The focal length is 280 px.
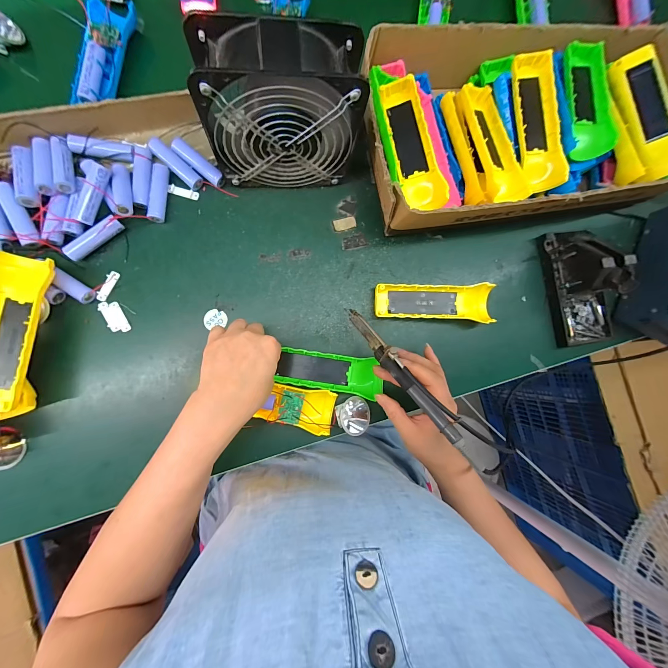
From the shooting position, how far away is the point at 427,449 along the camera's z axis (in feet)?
1.002

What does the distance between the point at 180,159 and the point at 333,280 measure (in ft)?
0.761

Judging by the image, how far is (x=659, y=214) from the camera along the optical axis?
40.9 cm

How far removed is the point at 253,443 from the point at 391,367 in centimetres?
19.8

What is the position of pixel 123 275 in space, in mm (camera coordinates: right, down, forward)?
(-253, -70, 340)

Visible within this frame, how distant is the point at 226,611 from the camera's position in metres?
0.164

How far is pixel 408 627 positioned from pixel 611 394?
70.1cm

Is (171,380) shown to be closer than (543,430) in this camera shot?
Yes

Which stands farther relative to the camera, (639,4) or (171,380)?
(639,4)

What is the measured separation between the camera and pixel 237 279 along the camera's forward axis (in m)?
0.355

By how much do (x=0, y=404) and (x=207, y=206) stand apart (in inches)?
11.52

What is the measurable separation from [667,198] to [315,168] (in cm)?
50.4

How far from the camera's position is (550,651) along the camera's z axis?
0.501 ft

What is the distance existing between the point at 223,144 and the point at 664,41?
573 mm

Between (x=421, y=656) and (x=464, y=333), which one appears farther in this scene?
(x=464, y=333)

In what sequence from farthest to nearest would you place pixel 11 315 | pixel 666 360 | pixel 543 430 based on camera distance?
pixel 543 430 → pixel 666 360 → pixel 11 315

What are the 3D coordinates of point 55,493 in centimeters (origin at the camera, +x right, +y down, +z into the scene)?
(-31.3, 18.0, 31.9)

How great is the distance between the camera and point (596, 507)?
76.5 cm

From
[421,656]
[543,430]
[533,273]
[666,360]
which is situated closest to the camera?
[421,656]

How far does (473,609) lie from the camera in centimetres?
16.9

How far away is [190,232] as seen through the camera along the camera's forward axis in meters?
0.351

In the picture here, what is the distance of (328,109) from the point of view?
0.253 m

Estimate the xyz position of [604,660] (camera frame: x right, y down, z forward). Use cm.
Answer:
(14.9, 18.0, 15.7)
